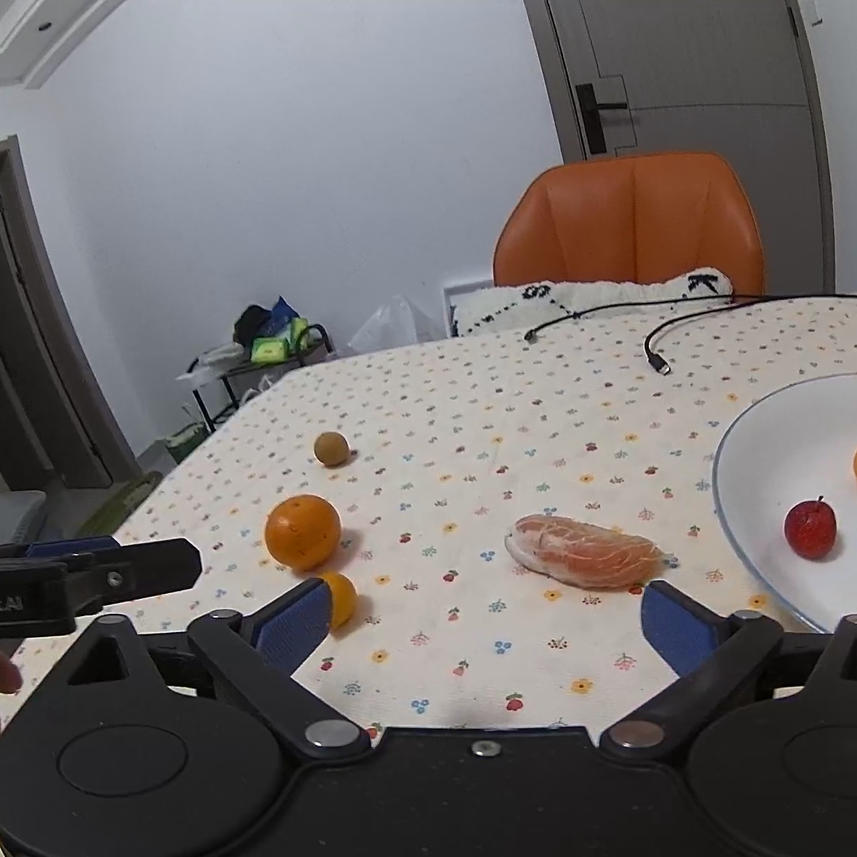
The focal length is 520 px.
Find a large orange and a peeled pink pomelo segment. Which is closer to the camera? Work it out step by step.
Large orange: at (303, 526), depth ≈ 26.1 cm
Peeled pink pomelo segment: at (581, 554), depth ≈ 21.6 cm
Depths: 21.6 < 26.1
Answer: peeled pink pomelo segment
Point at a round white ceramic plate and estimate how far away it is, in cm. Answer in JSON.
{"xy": [790, 447], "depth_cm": 23.4}
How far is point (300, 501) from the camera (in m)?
0.272
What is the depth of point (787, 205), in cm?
133.8
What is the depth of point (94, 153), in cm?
160.6
